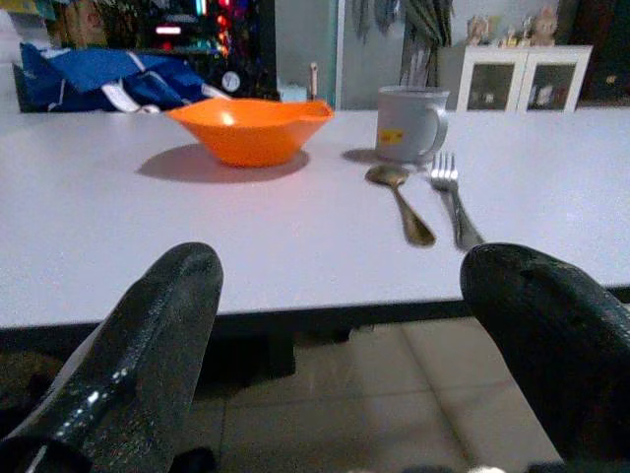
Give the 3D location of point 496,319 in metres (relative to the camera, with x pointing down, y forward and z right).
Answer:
(0.019, 0.089, 0.040)

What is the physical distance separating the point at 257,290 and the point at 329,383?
36.16 inches

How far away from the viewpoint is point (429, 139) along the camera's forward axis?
0.440 m

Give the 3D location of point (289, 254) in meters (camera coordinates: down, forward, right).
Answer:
(0.014, 0.253, -0.017)

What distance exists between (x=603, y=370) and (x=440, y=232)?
0.755 feet

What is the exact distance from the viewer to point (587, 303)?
0.218ft

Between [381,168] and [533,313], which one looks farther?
[381,168]

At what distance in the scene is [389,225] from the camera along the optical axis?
0.296 meters

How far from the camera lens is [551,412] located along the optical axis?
0.073 meters

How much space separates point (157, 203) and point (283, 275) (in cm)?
15.9

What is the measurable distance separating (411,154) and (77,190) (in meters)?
0.340

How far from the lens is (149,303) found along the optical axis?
0.068m

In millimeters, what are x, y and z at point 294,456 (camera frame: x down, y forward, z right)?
(480, 853, -48)

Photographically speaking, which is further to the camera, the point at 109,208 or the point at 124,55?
the point at 124,55

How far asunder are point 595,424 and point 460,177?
36.7 cm

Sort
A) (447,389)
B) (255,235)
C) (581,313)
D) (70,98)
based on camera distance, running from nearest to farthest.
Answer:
(581,313)
(255,235)
(70,98)
(447,389)

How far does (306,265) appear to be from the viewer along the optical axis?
24.2 cm

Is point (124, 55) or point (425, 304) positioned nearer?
point (425, 304)

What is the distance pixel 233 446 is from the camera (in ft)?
2.880

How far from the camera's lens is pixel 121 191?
1.171 ft

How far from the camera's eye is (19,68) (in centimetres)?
86.7

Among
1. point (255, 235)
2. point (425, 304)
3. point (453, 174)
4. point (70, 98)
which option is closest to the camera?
point (425, 304)

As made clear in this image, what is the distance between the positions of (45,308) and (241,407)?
876mm
